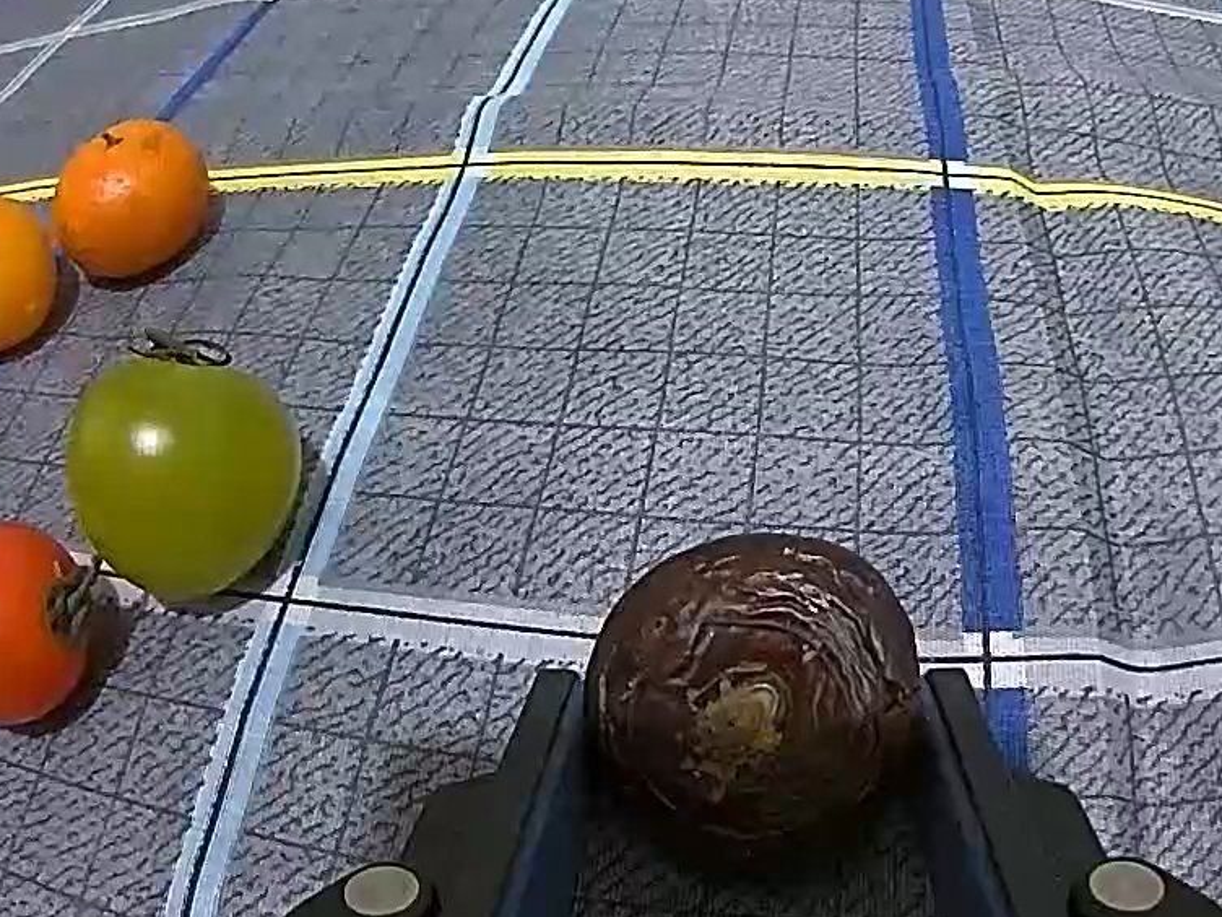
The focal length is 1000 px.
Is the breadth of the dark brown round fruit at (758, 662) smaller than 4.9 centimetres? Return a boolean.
True

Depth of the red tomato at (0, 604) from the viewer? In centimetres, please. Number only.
11.2

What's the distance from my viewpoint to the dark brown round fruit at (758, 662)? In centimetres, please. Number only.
10.1

